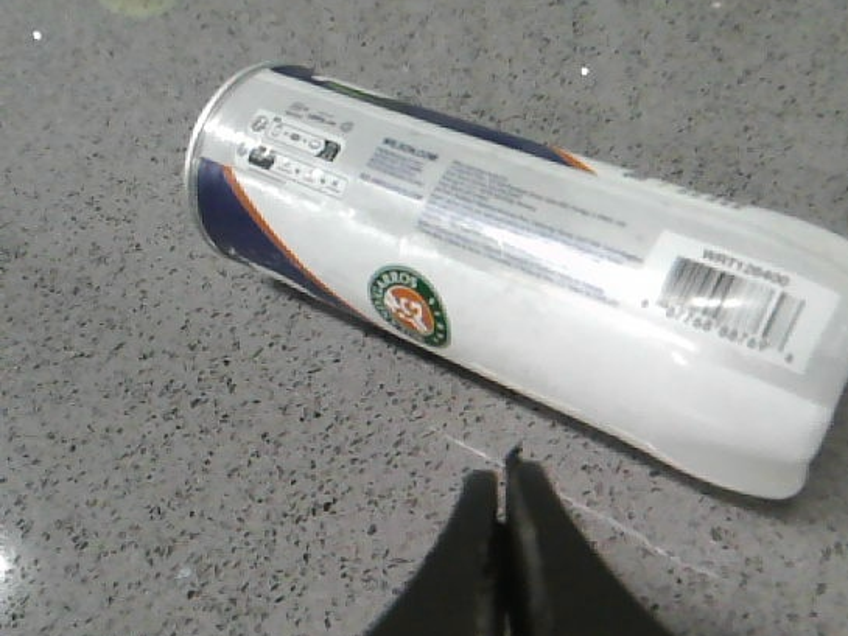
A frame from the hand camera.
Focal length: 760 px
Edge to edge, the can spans 69 millimetres.
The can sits 187 millimetres from the camera.
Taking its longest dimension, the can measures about 202 millimetres.
